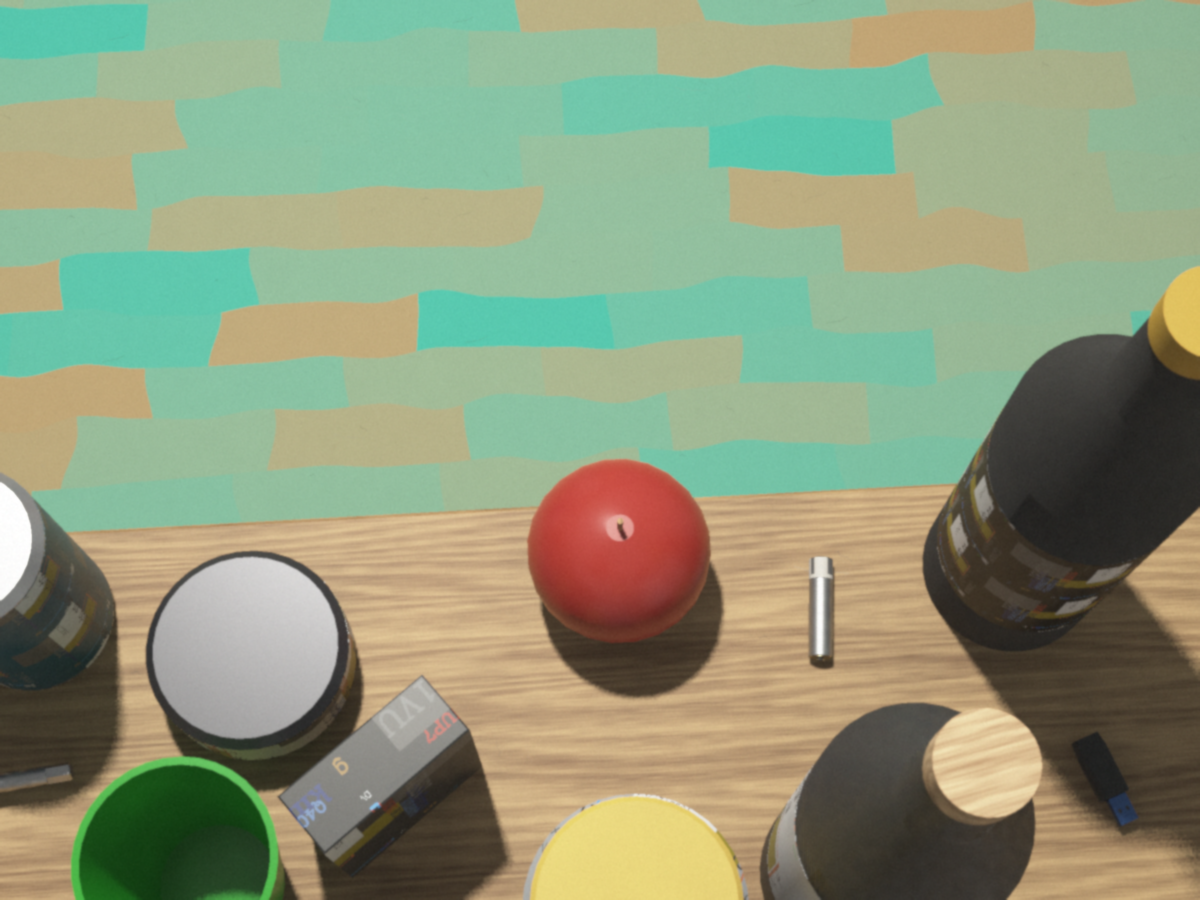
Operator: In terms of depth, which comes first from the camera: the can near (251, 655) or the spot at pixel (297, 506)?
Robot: can near (251, 655)
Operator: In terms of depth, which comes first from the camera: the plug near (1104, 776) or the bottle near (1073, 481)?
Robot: bottle
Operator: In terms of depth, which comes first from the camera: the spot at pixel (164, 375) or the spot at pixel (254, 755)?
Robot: spot at pixel (254, 755)
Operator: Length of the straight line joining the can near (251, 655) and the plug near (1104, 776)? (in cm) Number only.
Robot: 36.2
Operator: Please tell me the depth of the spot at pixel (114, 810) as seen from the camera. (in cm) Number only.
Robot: 75.1
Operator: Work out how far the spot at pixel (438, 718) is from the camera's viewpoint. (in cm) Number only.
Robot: 75.1
